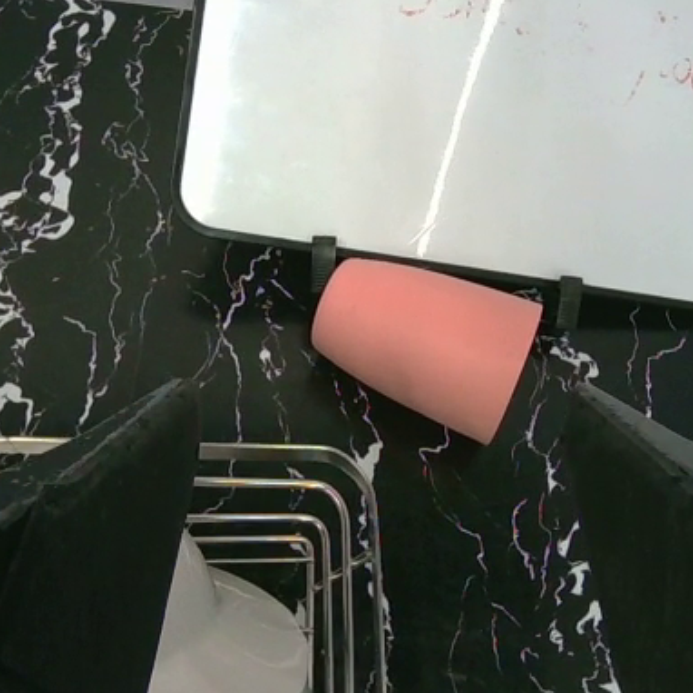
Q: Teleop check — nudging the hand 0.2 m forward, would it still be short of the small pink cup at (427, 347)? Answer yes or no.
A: No.
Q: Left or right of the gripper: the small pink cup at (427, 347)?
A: right
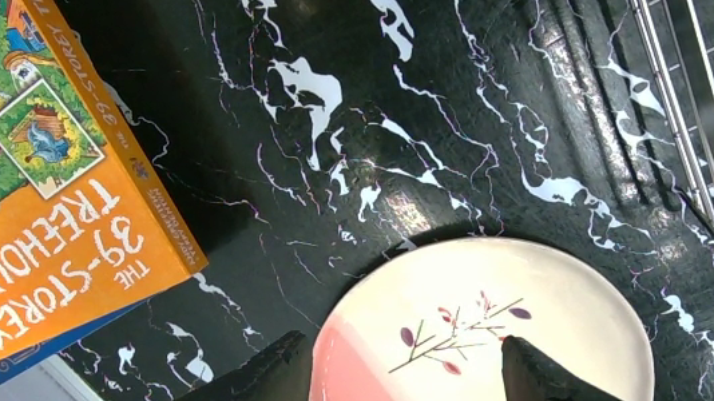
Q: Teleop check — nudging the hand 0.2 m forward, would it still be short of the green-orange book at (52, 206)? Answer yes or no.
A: No.
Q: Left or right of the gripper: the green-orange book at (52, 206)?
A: left
